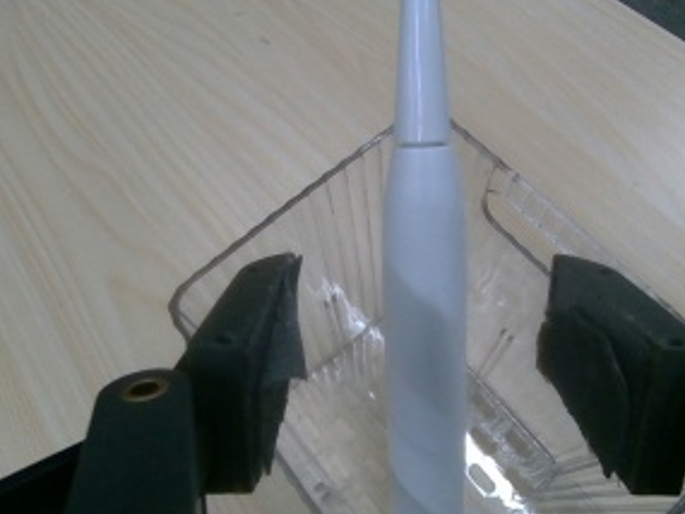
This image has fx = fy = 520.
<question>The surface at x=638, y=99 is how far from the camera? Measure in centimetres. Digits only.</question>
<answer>29.5</answer>
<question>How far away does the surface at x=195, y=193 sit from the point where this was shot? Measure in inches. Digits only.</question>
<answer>11.0</answer>
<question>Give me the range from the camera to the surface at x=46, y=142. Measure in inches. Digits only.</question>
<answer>11.9</answer>
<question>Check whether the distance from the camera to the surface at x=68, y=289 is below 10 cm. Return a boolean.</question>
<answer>False</answer>
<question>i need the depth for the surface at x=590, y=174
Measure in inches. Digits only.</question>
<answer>10.8</answer>
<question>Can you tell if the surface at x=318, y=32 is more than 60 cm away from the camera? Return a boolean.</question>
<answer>False</answer>
